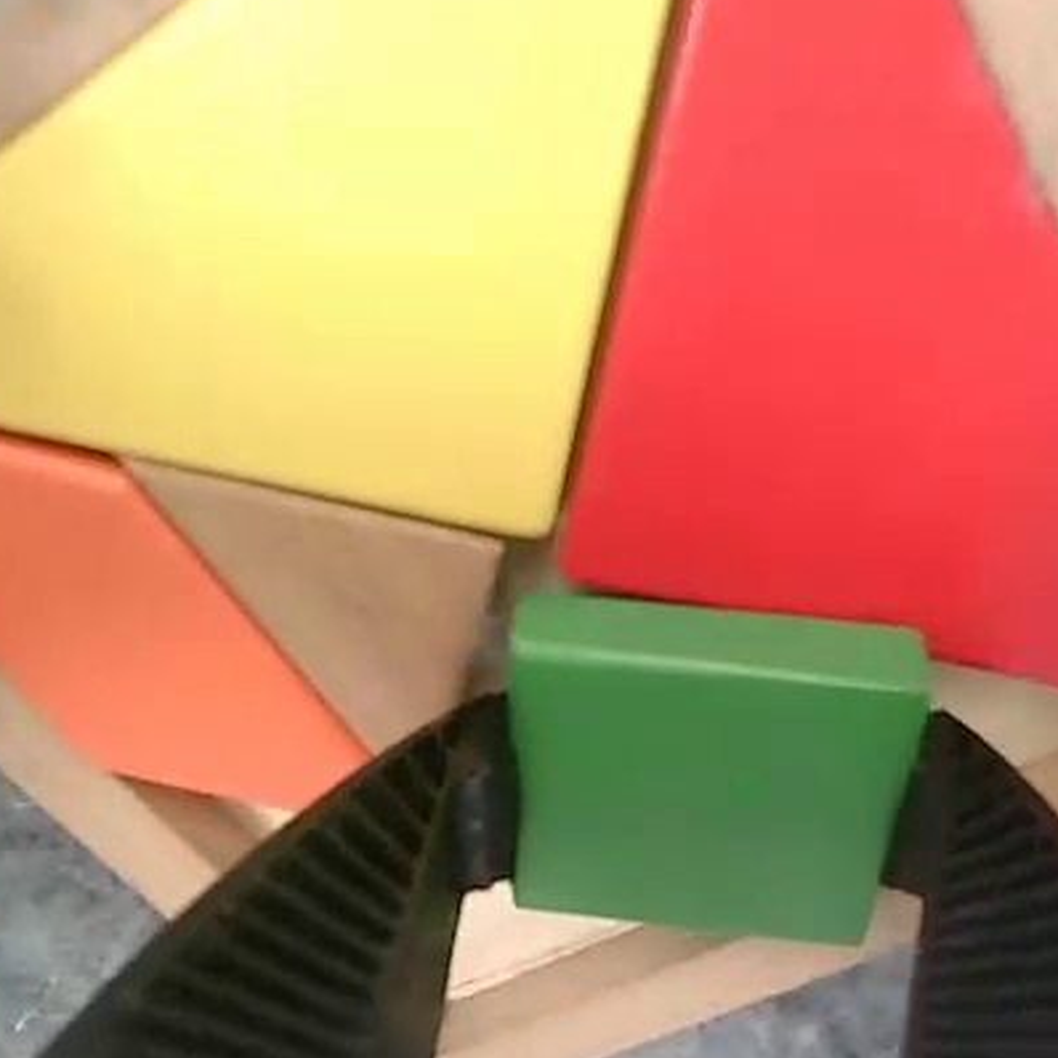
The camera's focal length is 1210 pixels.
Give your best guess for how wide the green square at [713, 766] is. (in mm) approximately 35 mm
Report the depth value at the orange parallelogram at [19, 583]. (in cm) approximately 11.7 cm
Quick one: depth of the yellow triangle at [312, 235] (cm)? approximately 9.8 cm
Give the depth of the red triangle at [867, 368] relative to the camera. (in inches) approximately 3.9 in
